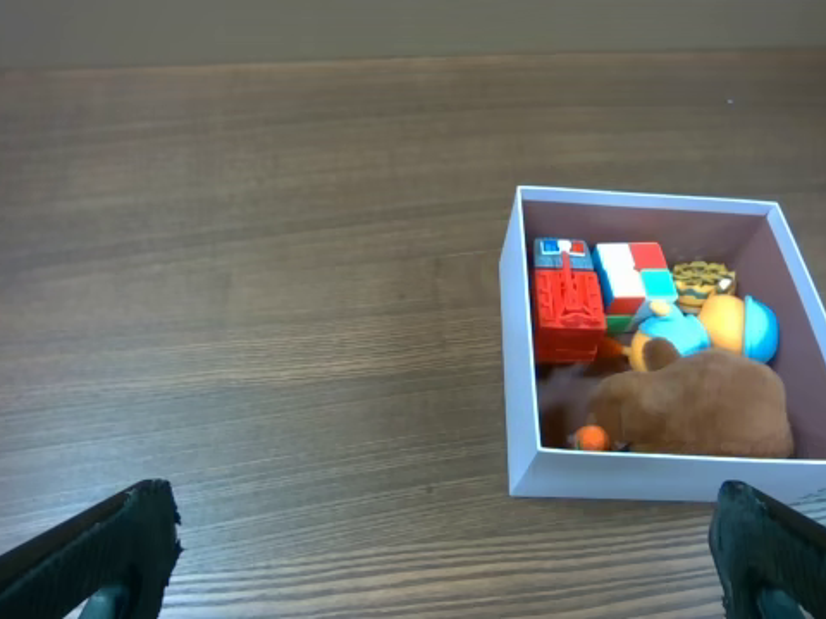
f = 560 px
required lateral move for the brown plush toy seen at (699, 406): right
the multicolour cube seen at (630, 263) left or right of hand: right
remaining TCP advance to the brown plush toy seen at (699, 406) (cm): 19
